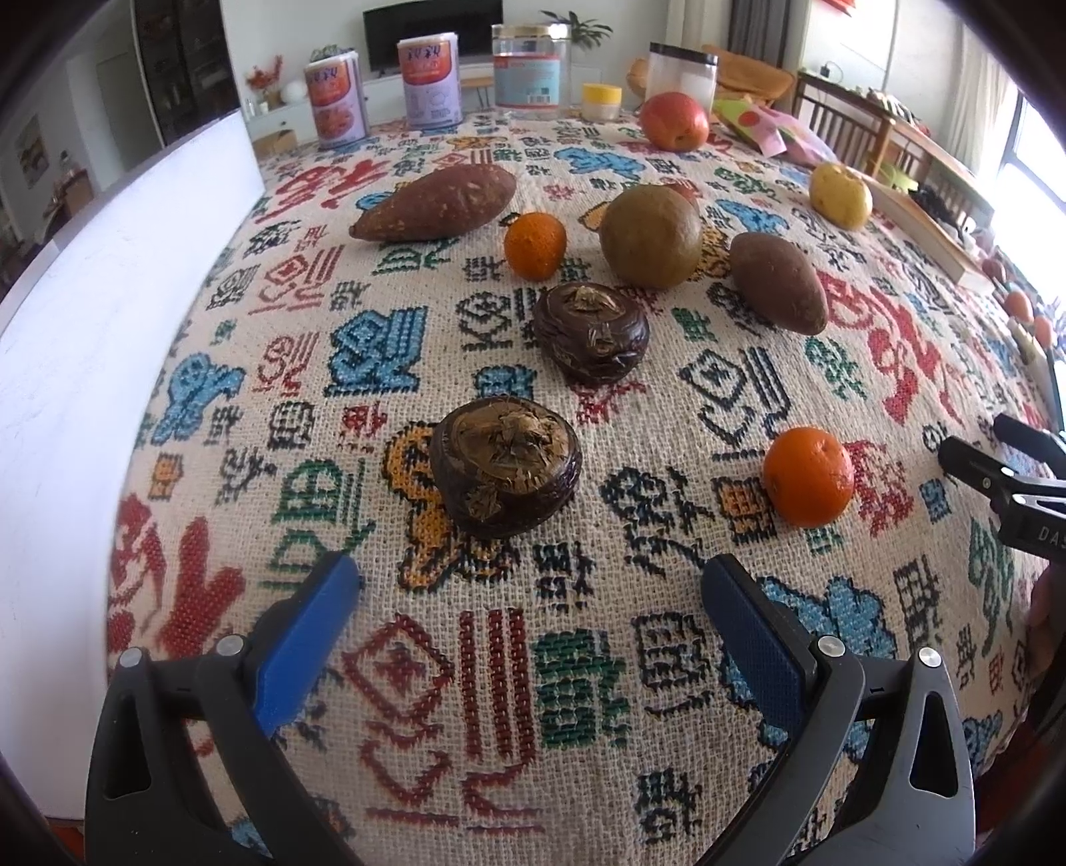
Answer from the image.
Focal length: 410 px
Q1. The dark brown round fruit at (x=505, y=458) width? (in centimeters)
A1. 4.0 cm

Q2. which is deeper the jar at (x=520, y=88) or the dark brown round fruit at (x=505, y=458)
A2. the jar

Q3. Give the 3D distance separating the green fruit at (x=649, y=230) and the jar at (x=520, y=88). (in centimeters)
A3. 35.7 cm

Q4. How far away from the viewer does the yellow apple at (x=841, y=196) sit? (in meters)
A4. 0.229 m

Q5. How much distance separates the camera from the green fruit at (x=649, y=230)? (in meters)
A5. 0.150 m

